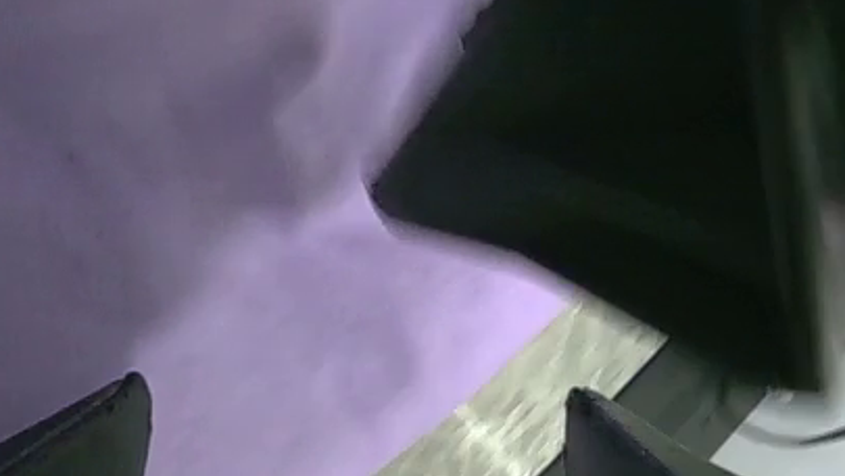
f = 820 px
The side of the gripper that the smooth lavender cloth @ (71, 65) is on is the left.
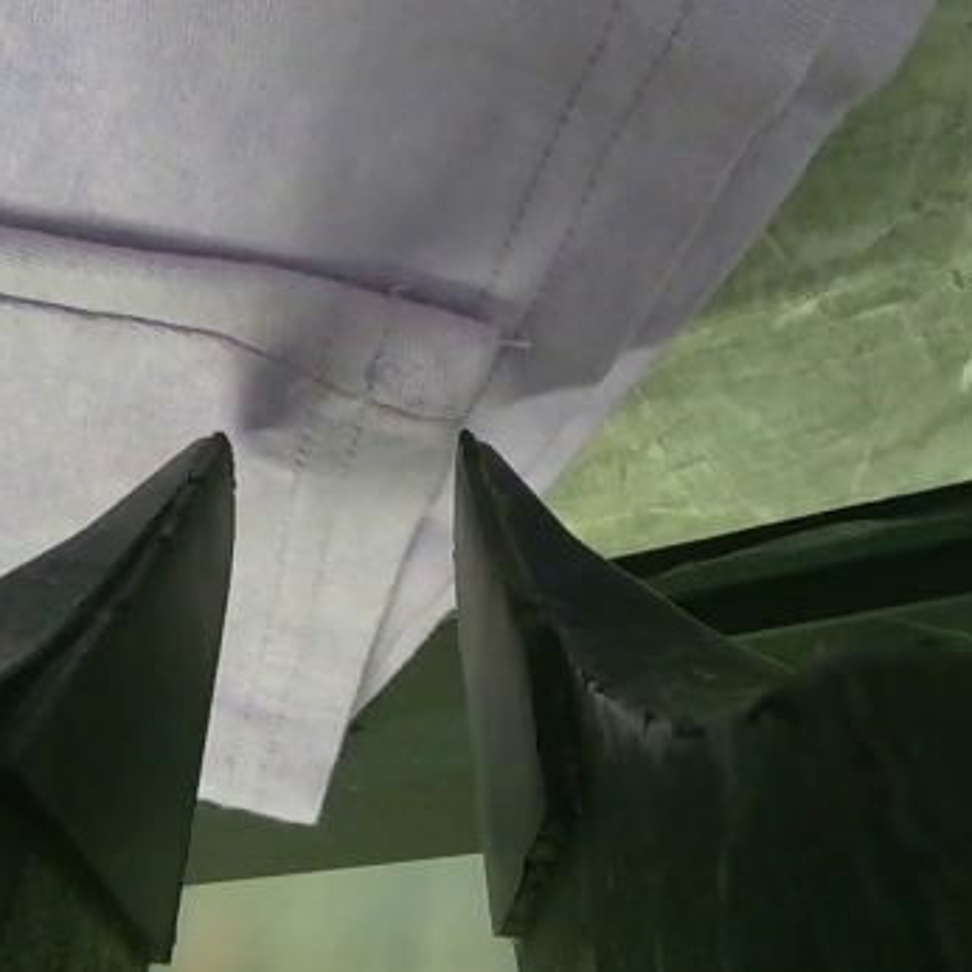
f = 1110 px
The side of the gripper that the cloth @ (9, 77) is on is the left.
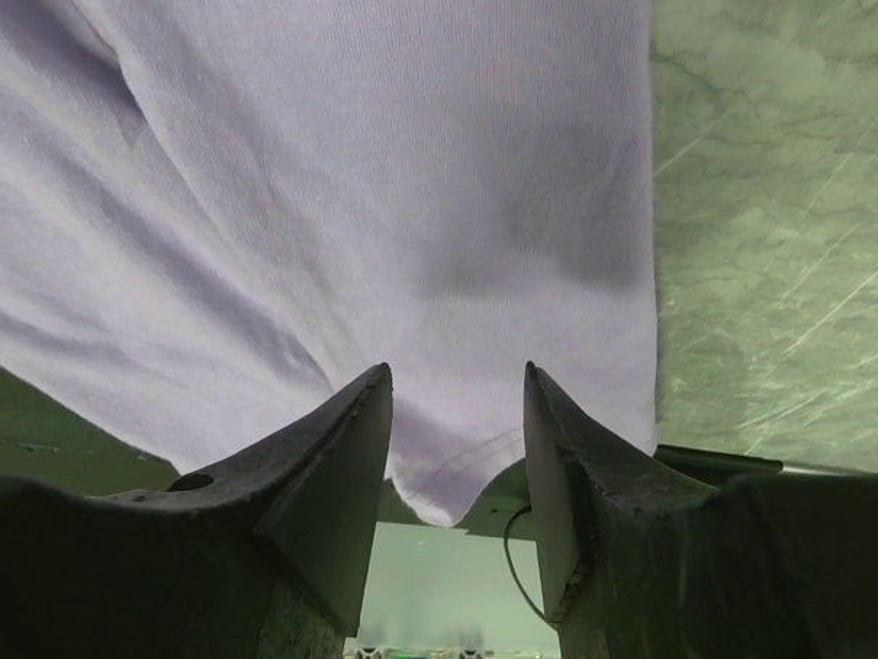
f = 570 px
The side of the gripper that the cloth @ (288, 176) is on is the left.
